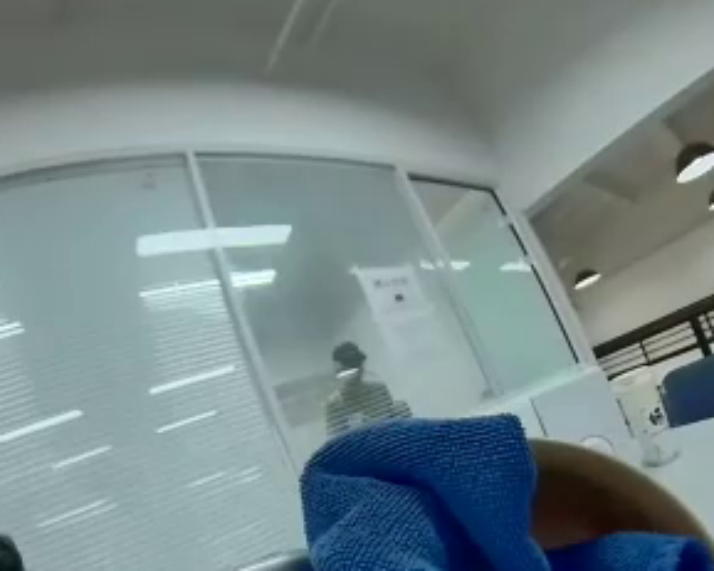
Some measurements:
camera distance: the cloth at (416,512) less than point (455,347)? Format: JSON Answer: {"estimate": true}
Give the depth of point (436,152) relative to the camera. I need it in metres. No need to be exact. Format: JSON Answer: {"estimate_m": 2.38}
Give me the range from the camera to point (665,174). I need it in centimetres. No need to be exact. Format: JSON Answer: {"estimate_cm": 311}
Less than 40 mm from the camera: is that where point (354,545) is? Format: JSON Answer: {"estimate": false}
